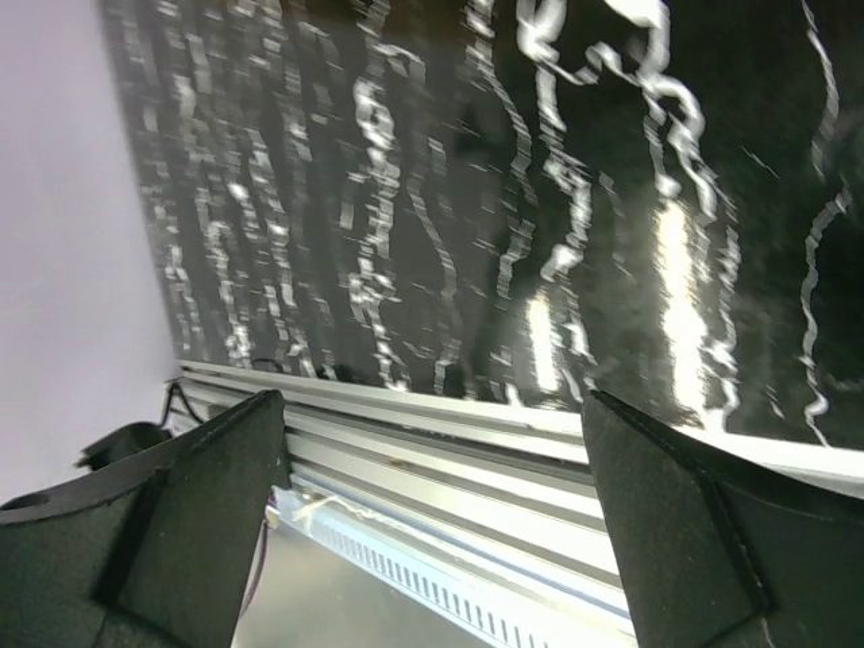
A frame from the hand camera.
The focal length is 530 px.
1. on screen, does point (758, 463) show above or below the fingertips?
Point (758, 463) appears below the fingertips in the photo.
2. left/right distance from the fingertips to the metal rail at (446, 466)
The lateral offset of the metal rail at (446, 466) from the gripper fingertips is 8 mm to the right.
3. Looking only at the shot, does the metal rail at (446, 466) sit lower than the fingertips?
Yes.
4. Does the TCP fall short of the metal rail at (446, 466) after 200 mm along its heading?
no
